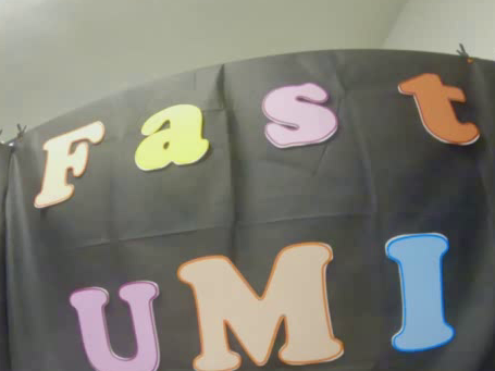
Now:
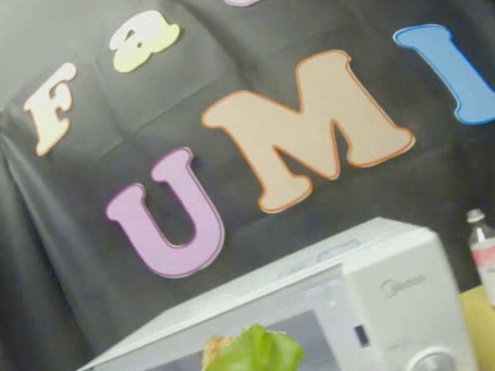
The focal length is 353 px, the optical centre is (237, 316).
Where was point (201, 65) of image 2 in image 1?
[205, 203]
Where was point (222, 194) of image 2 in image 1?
[168, 337]
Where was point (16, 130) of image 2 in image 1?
[28, 163]
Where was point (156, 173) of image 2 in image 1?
[122, 291]
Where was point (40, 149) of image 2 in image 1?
[39, 201]
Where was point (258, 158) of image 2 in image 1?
[208, 324]
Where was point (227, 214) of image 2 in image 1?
[165, 355]
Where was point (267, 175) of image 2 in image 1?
[208, 341]
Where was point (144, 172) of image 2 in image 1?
[113, 284]
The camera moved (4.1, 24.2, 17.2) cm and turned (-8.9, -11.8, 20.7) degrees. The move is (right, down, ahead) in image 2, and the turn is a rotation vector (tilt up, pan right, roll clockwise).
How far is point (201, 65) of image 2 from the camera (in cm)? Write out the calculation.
Same point in image 1: (205, 203)
Lens distortion: too large to triangulate
Estimated depth ≈ 61.7 cm
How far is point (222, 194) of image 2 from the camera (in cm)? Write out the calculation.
Same point in image 1: (168, 337)
Lens distortion: too large to triangulate
Estimated depth ≈ 72.7 cm
